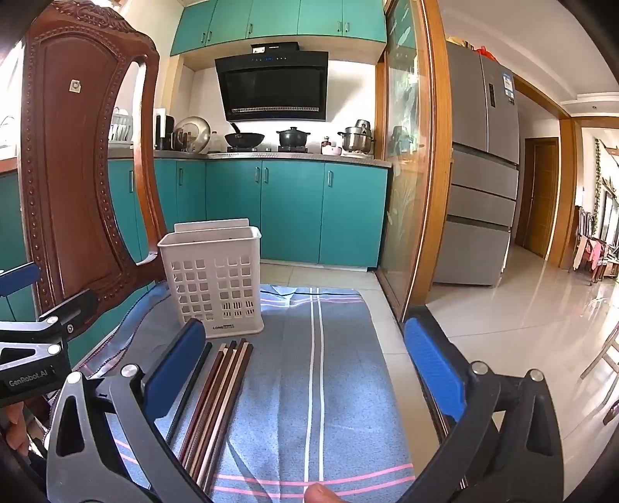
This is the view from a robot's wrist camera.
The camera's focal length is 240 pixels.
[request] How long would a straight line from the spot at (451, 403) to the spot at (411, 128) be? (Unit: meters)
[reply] I get 1.345 meters.
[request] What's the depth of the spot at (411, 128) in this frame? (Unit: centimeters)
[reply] Depth: 107.2 centimeters.
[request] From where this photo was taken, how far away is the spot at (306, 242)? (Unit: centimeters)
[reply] Roughly 163.9 centimeters.
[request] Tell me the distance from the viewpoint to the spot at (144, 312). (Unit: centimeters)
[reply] Depth: 32.9 centimeters.
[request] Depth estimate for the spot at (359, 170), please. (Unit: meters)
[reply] It's 1.449 meters away.
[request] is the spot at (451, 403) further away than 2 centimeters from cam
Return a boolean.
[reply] True
